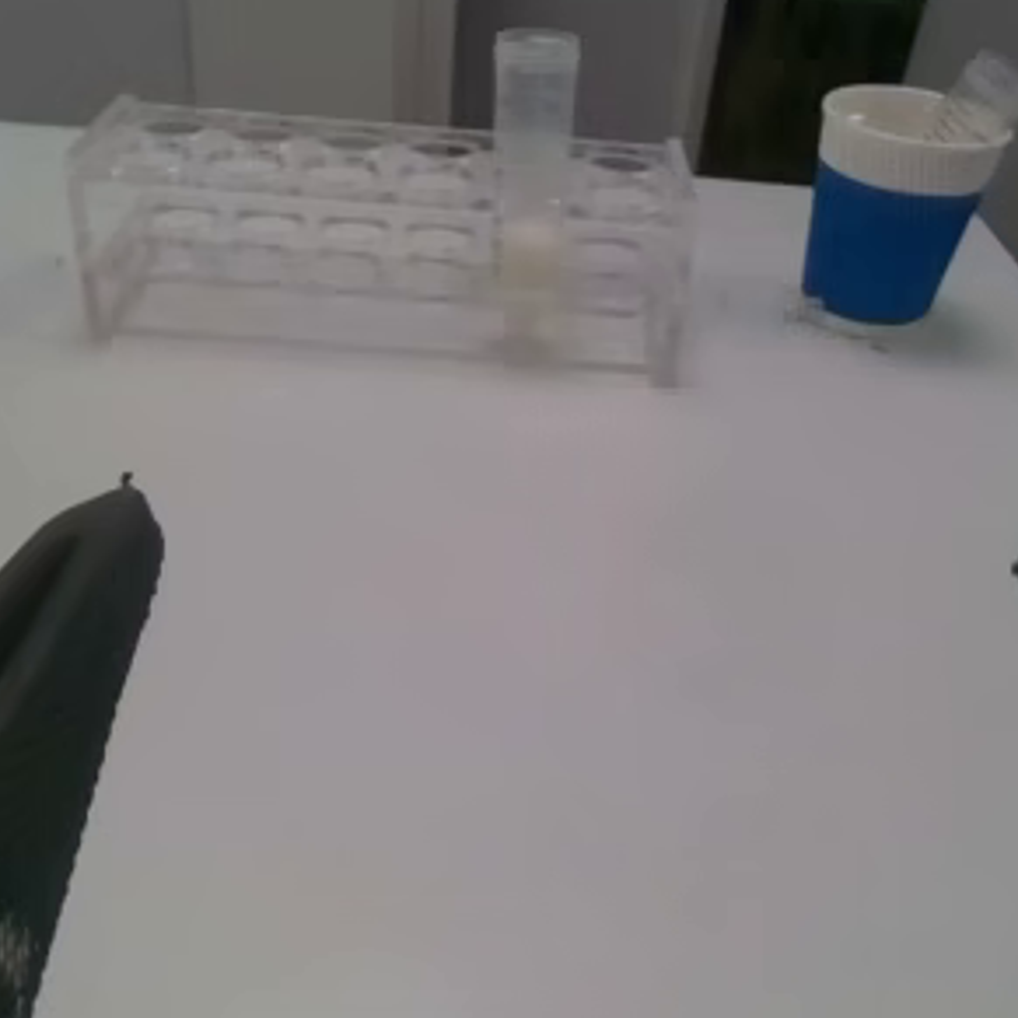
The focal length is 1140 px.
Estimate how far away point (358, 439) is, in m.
0.41
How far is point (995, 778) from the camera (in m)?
0.31
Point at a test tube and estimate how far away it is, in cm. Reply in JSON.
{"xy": [540, 54], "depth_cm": 40.5}
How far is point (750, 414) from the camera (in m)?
0.45
